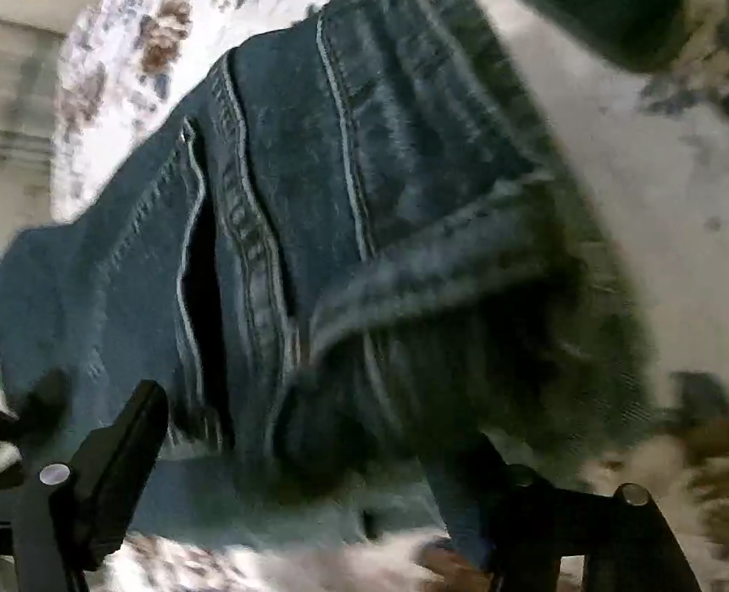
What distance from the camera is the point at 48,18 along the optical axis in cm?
87.5

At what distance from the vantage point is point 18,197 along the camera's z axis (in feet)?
4.95

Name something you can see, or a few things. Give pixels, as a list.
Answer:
- jeans (359, 223)

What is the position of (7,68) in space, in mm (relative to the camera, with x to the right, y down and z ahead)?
(-1177, -803, 924)

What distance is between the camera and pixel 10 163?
1322 millimetres

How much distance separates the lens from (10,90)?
3.328 feet

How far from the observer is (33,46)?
92.9cm

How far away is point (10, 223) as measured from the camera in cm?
145.3

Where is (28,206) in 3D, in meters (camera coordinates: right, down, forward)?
(-1.591, -0.436, 1.555)

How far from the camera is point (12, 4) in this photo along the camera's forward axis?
73.8 centimetres

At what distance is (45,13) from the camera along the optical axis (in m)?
0.85
